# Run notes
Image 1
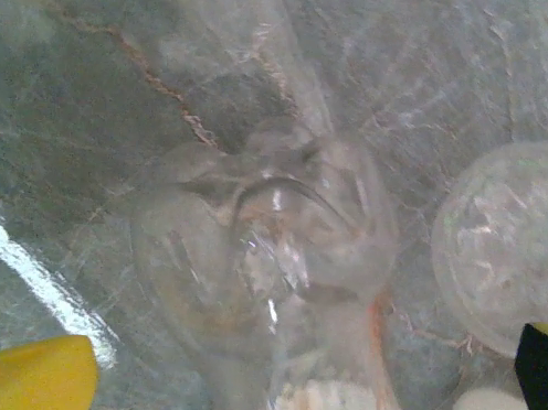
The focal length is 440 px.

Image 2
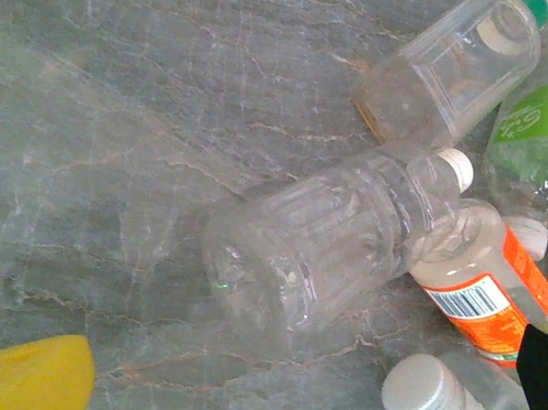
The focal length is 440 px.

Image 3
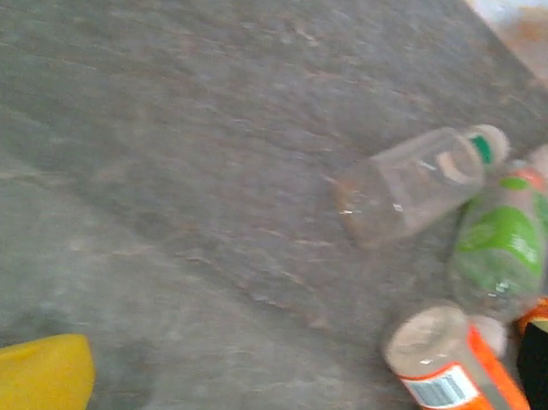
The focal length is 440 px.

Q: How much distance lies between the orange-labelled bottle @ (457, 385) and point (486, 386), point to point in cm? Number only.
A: 1.9
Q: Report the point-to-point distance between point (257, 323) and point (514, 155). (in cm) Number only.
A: 33.7
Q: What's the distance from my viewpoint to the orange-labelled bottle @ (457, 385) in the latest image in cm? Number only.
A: 24.9
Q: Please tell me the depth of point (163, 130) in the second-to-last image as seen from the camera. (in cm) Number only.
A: 21.4
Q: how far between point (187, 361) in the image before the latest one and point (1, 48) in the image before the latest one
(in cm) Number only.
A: 16.4
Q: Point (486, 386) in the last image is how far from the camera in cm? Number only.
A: 25.2
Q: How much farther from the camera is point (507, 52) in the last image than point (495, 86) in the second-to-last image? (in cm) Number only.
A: 26.0
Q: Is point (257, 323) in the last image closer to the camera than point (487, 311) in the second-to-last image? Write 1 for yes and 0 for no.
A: 0
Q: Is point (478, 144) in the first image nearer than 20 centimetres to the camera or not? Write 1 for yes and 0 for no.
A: 1
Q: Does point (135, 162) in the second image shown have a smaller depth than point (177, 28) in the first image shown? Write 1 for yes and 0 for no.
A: 0
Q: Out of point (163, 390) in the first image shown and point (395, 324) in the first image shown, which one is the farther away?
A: point (395, 324) in the first image shown
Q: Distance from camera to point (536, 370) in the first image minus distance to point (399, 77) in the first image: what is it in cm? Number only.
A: -5.5
